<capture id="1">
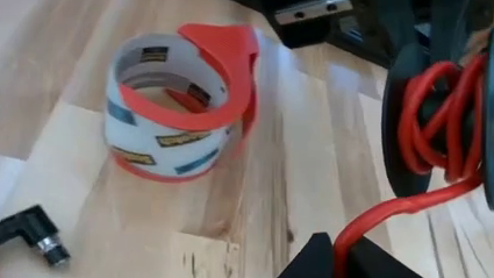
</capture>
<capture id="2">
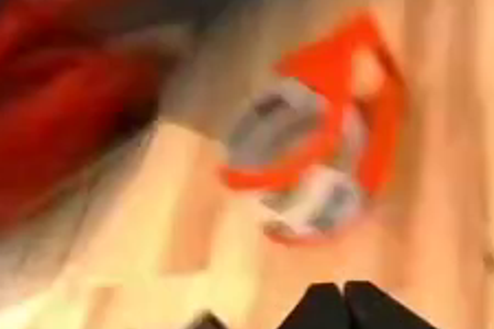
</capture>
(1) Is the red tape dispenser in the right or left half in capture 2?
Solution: right
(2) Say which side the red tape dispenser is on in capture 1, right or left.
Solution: left
